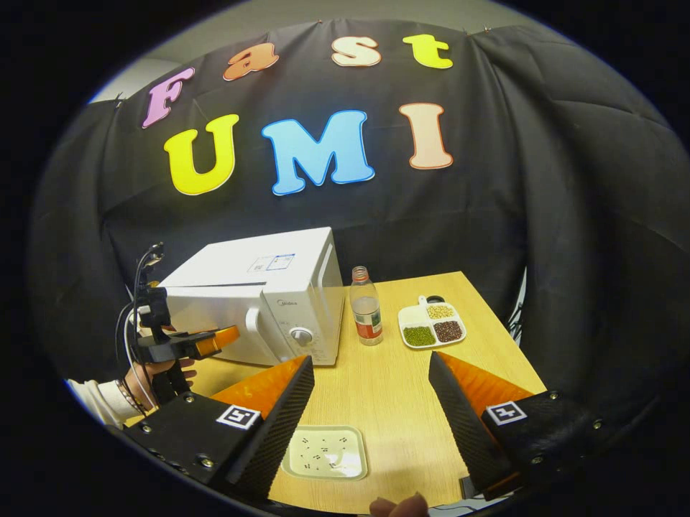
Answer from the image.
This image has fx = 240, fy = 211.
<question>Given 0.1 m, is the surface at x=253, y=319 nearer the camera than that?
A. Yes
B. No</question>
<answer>B.</answer>
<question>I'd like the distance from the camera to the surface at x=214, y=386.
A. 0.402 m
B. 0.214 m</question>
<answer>A.</answer>
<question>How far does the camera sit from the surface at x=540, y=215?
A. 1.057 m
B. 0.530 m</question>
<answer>B.</answer>
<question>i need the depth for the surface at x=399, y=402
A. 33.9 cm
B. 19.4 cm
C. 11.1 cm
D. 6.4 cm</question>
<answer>A.</answer>
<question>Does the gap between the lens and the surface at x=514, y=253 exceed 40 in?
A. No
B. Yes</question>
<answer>A.</answer>
